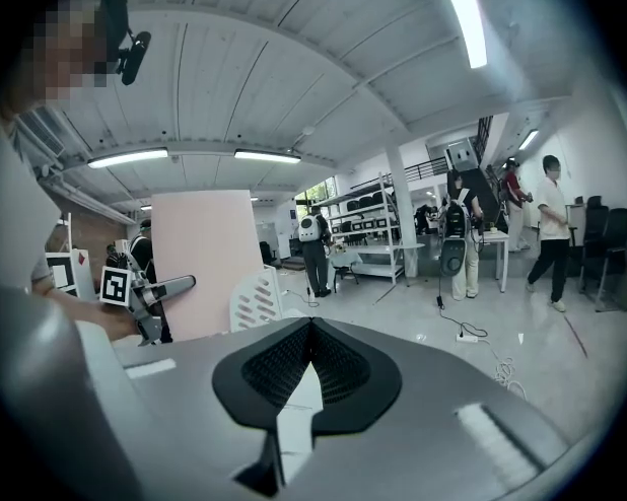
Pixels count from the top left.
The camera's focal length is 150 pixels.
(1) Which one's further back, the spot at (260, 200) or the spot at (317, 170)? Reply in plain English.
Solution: It would be the spot at (260, 200).
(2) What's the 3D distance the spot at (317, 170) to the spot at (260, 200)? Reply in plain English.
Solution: Looks like 2.37 m.
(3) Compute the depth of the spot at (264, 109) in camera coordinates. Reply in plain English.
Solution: About 1.53 m.
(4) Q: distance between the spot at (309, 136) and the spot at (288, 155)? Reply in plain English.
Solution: Around 0.55 m, point to point.
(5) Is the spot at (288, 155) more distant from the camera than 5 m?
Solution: No.
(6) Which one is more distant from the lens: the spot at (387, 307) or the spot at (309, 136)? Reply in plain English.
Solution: The spot at (309, 136), I'd say.
